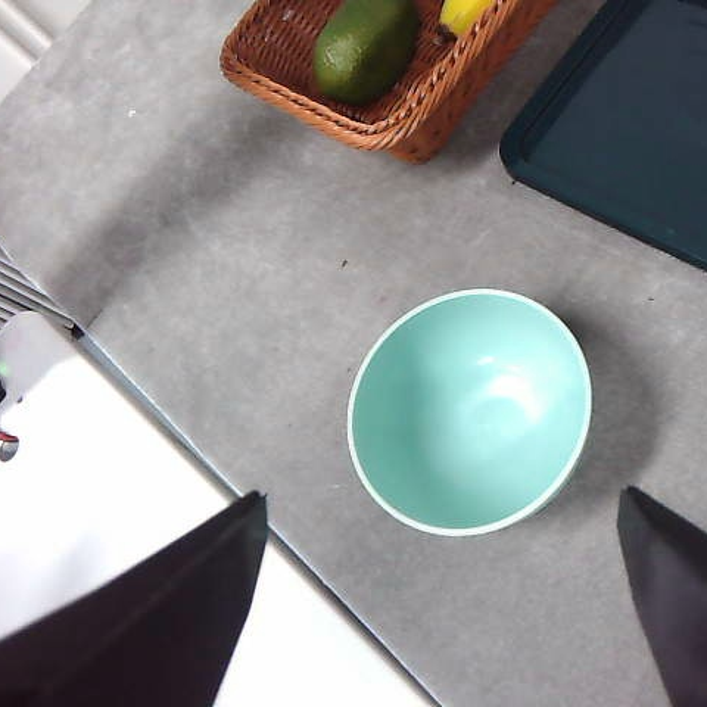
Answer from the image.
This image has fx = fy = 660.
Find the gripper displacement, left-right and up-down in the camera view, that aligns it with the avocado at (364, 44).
Left: 50 mm, up: 101 mm.
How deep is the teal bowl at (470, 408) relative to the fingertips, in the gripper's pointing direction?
Approximately 228 mm.
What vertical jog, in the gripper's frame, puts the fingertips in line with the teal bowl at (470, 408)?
Down: 91 mm.
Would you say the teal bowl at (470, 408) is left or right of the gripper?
Right.
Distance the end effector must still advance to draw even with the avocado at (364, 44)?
Approximately 374 mm.
